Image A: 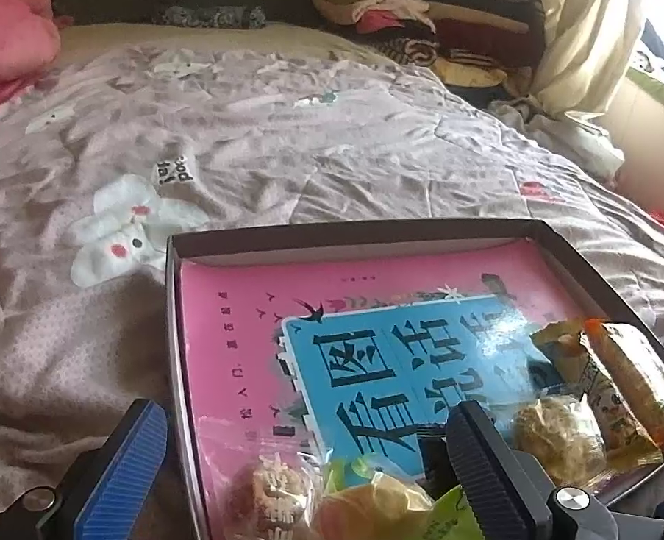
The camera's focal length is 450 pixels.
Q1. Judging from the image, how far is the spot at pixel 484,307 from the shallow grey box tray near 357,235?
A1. The 3D distance between the spot at pixel 484,307 and the shallow grey box tray near 357,235 comes to 10.1 cm.

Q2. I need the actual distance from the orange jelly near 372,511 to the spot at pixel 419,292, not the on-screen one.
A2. From the orange jelly near 372,511 to the spot at pixel 419,292 it is 17.7 cm.

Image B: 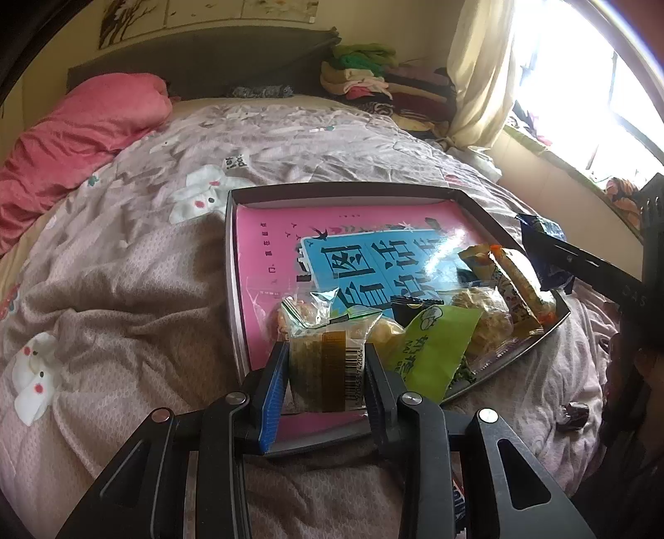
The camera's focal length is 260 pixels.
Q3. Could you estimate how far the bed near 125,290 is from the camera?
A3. The distance from the camera to the bed near 125,290 is 13.6 cm.

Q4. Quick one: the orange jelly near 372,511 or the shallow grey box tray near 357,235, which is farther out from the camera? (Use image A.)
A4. Measured from the camera, the farther of the shallow grey box tray near 357,235 and the orange jelly near 372,511 is the shallow grey box tray.

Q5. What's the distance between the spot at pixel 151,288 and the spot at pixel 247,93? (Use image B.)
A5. The segment joining the spot at pixel 151,288 and the spot at pixel 247,93 has a length of 168.1 cm.

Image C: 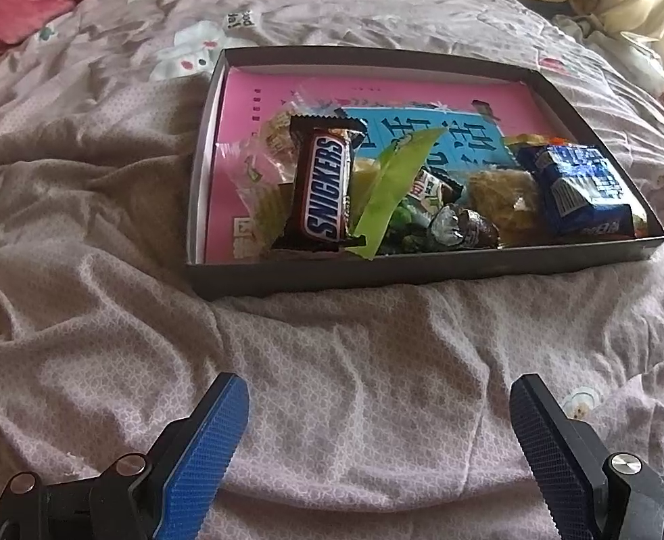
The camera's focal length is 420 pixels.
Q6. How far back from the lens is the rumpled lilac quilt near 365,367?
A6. The scene depth at the rumpled lilac quilt near 365,367 is 18.9 cm.

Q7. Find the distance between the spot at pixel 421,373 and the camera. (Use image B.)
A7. Along the camera's viewing axis, the spot at pixel 421,373 is 11.7 cm out.

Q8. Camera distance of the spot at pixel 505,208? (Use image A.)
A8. From where the picture was taken, the spot at pixel 505,208 is about 45.5 cm away.

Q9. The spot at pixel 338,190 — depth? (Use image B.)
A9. The spot at pixel 338,190 lies at roughly 26.7 cm from the camera.

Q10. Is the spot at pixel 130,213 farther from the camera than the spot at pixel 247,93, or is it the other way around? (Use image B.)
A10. For the spot at pixel 130,213 versus the spot at pixel 247,93, the deeper object is the spot at pixel 247,93.

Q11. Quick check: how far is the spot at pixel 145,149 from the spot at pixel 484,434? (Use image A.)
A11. The spot at pixel 145,149 and the spot at pixel 484,434 sit about 42.8 cm from each other.

